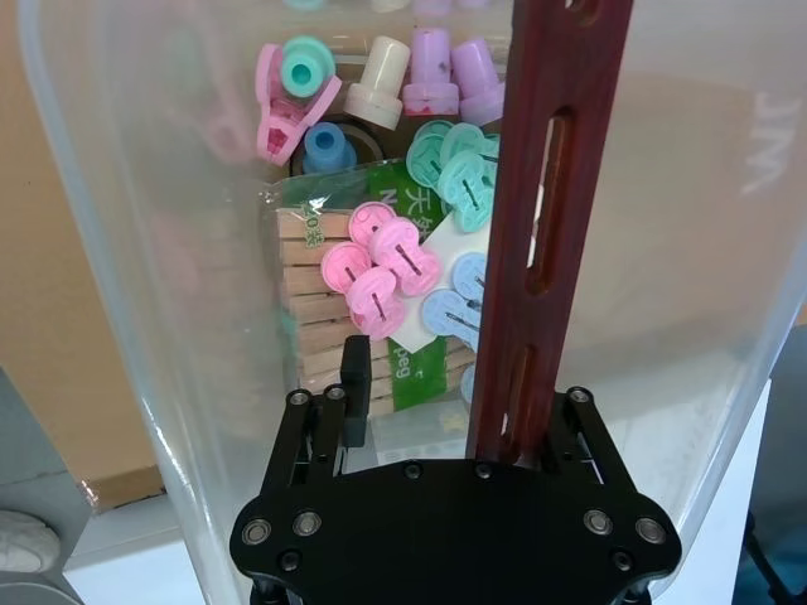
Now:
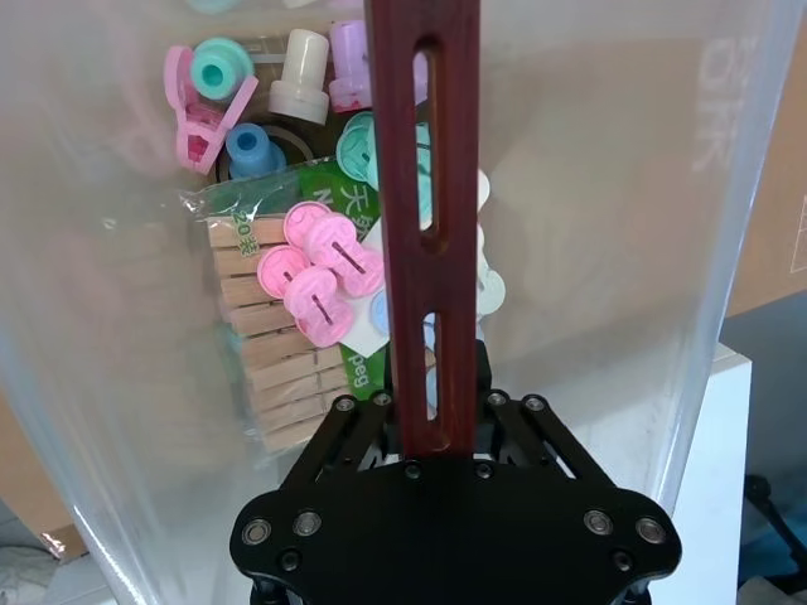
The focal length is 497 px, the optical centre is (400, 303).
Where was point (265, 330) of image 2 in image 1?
[320, 319]
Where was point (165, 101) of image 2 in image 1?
[254, 96]
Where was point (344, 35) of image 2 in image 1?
[425, 42]
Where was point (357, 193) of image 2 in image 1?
[420, 195]
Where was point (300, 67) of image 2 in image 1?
[379, 72]
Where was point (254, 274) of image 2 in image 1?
[316, 265]
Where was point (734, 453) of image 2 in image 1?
[745, 476]
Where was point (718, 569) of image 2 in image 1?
[715, 587]
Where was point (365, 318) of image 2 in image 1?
[414, 316]
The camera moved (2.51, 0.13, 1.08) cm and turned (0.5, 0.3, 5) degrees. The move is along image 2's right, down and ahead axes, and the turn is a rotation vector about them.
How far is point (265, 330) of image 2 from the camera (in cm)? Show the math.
Match in image 1: (320, 319)
Lens distortion: small
Corrected for the turn = (320, 319) rotated by (-0.5, -0.3, -5) degrees = (319, 330)
Disparity in x = 319 − 265 = 54 px
Pixels from centre = 319 − 400 = -81 px
Depth = (focal length × move right − pixels from centre × move ahead) / disparity = (497 × 2.51 − (-81) × 1.08) / 54 = (1247.47 − (-87.48)) / 54 = 1334.95 / 54 = 24.7 cm
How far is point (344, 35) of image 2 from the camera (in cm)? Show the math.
Match in image 1: (425, 42)
Lens distortion: small
Corrected for the turn = (425, 42) rotated by (-0.5, -0.3, -5) degrees = (400, 46)
Disparity in x = 400 − 344 = 56 px
Pixels from centre = 400 − 400 = 0 px
Depth = (focal length × move right − pixels from centre × move ahead) / disparity = (497 × 2.51 − 0 × 1.08) / 56 = (1247.47 − 0) / 56 = 1247.47 / 56 = 22.3 cm
